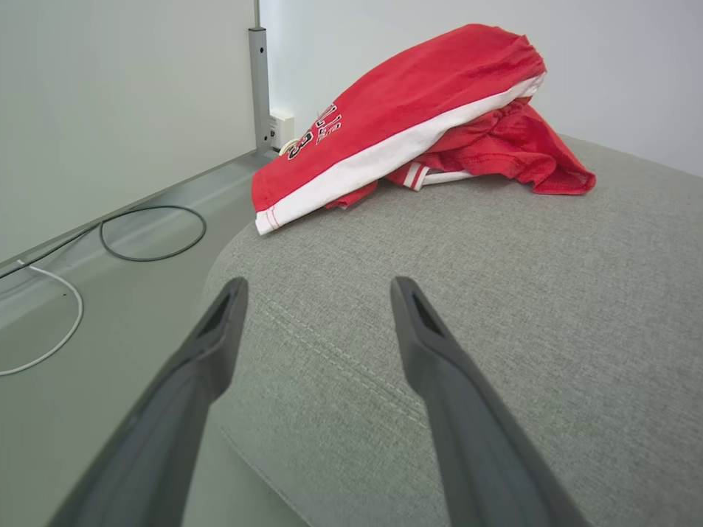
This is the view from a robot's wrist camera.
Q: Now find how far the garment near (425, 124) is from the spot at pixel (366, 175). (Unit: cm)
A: approx. 5.9 cm
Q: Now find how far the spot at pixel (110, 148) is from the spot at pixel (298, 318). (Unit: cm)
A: approx. 58.2 cm
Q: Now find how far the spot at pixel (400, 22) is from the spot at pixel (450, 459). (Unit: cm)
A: approx. 81.5 cm
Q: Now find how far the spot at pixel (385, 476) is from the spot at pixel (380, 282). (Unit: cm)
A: approx. 11.6 cm
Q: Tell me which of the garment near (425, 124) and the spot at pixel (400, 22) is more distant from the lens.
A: the spot at pixel (400, 22)
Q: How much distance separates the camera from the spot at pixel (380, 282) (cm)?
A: approx. 24.4 cm
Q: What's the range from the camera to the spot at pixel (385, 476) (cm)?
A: approx. 19.1 cm
